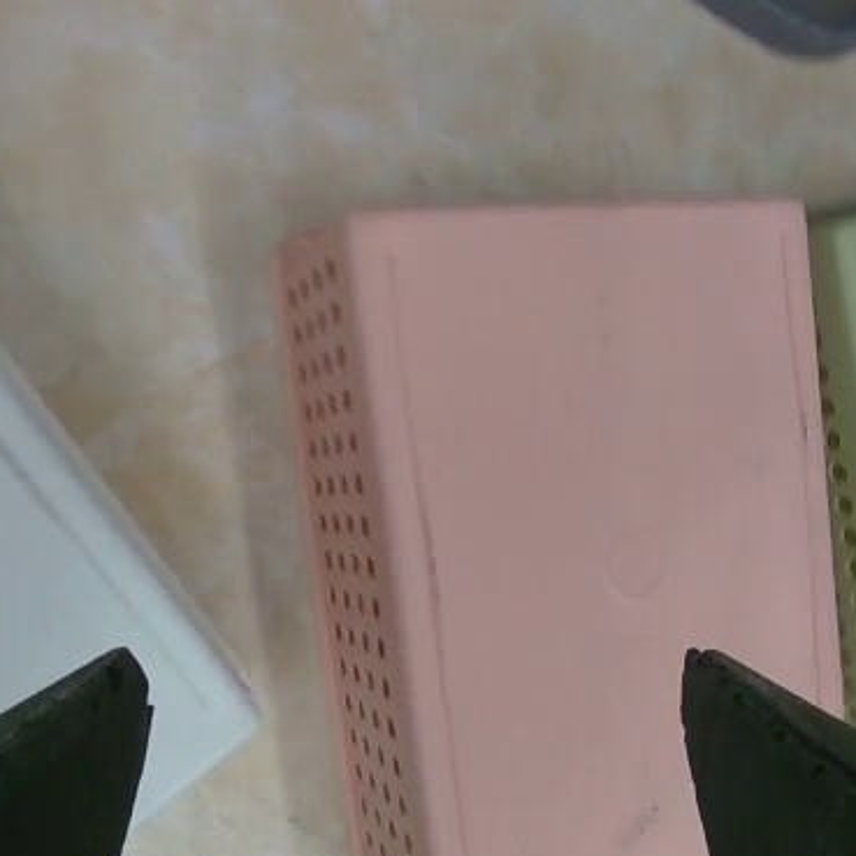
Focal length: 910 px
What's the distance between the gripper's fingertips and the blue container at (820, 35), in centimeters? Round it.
Around 44 cm to the blue container at (820, 35).
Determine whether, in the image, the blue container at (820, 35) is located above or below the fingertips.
The blue container at (820, 35) appears above the fingertips in the image.
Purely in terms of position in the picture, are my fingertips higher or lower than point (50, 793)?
The fingertips are higher in the picture.
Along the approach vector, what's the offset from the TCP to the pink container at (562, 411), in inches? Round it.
6 in.
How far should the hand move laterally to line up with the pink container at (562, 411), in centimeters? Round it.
5 cm right or so.
